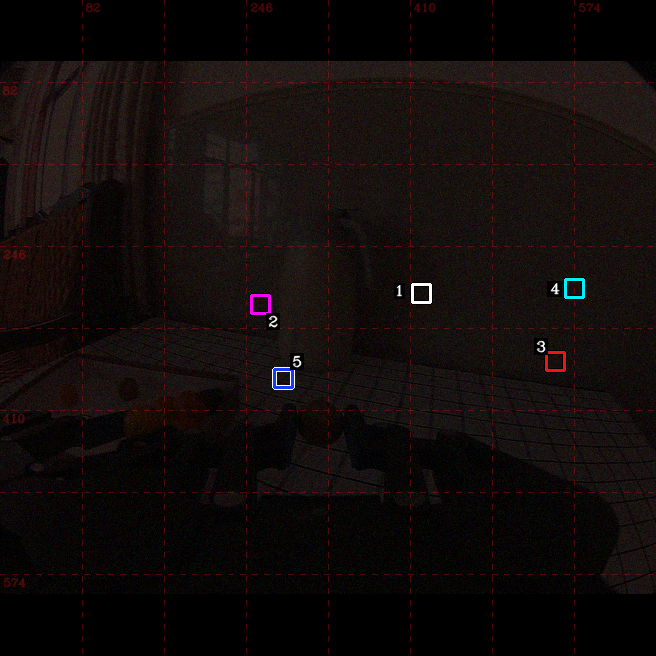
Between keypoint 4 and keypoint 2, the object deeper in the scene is keypoint 2.
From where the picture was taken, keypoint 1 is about 0.560 m away.
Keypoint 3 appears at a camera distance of 0.490 m.
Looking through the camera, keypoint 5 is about 0.503 m away.
